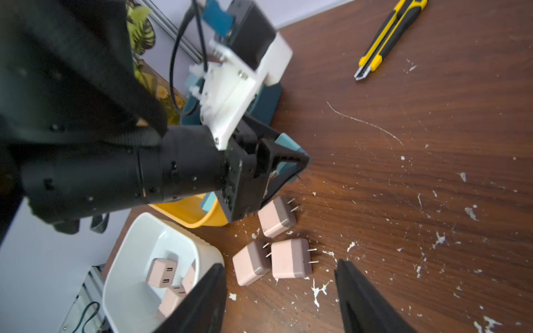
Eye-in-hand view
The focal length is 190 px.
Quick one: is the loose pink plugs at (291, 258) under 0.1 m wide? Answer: yes
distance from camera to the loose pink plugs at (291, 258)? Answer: 9.3 in
